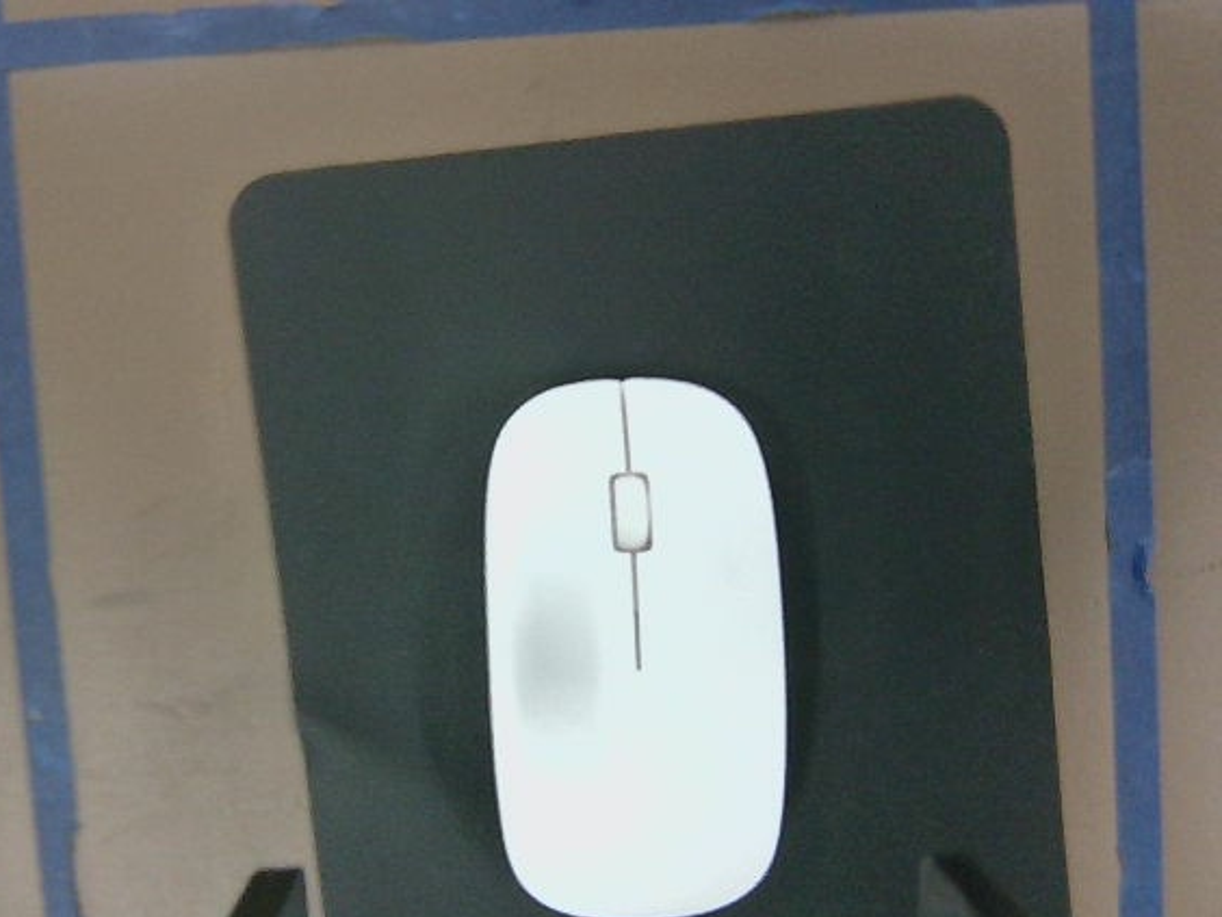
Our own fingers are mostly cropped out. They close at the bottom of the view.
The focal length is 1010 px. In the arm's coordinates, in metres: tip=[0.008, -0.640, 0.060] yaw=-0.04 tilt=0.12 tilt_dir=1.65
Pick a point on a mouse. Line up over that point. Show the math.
Mouse: pixel (631, 543)
Spot straight below the gripper: (596, 811)
Gap right in the image ≈ 0.007 m
Gap up in the image ≈ 0.053 m
Image right, in the arm's axes = (cos(yaw), sin(yaw)) = (cos(-0.04), sin(-0.04)) = (0.999, -0.040)
Image up, in the arm's axes = (-sin(yaw), cos(yaw)) = (0.040, 0.999)
Move = gap right × image right + gap up × image up = 0.007 × (0.999, -0.040) + 0.053 × (0.040, 0.999) = (0.009, 0.053) m
Target = tip + move = (0.008, -0.640) + (0.009, 0.053) = (0.017, -0.587) m
Length of the move = √(0.009² + 0.053²) = 0.054 m
Already lined up (within 0.02 m)? 0.054 ≥ 0.02, so no
